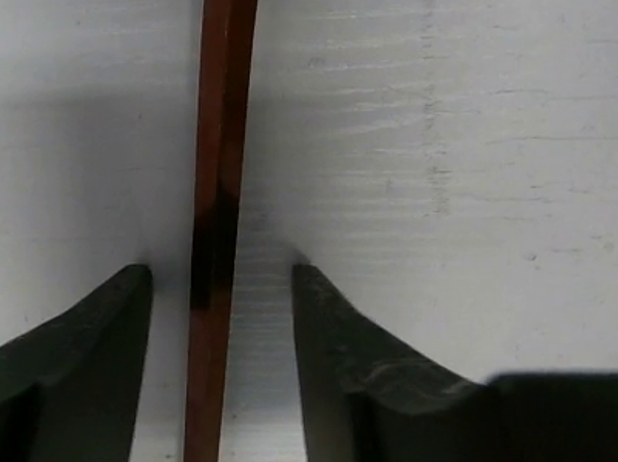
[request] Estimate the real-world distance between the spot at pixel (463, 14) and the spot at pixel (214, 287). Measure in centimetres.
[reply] roughly 8.1 cm
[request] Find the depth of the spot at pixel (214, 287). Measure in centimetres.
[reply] roughly 14.5 cm
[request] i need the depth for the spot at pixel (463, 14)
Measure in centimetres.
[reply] roughly 12.2 cm
